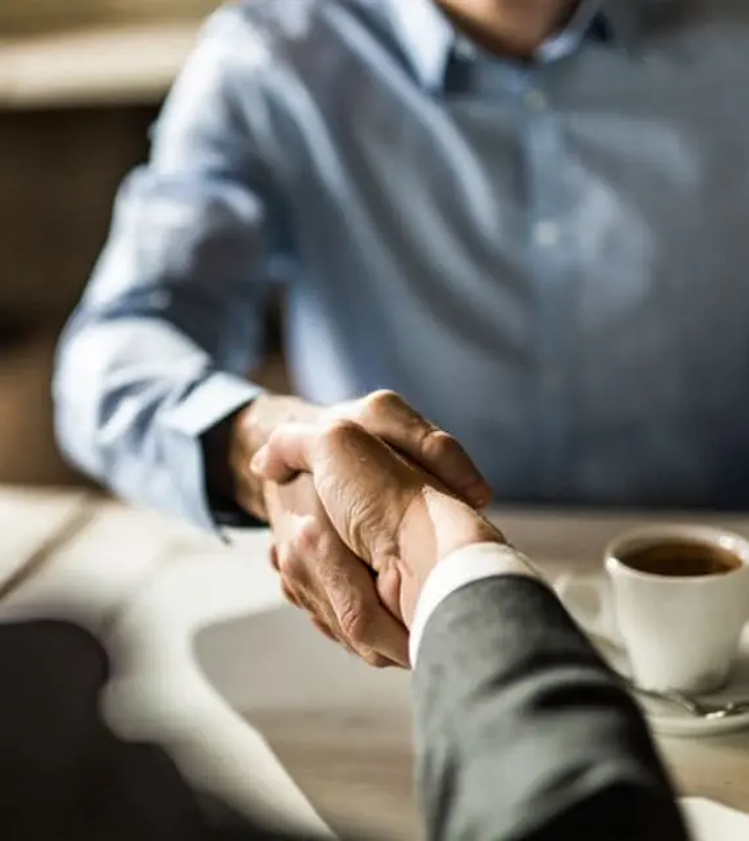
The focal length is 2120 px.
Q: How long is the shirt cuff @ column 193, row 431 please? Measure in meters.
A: 0.12 m
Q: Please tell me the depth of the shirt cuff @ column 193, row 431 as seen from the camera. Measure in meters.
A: 1.75 m
